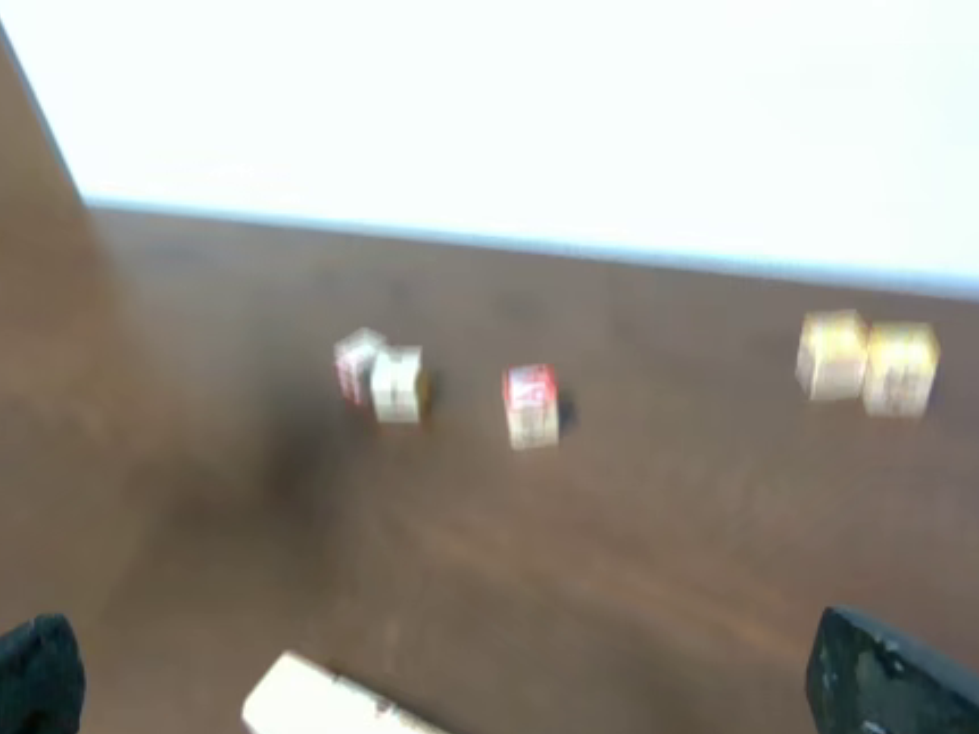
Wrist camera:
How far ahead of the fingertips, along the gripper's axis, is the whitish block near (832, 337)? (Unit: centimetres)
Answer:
33.2 cm
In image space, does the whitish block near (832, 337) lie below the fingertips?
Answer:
No
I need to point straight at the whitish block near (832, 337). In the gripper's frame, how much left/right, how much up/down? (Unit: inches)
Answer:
Right 9.1 in / down 2.7 in
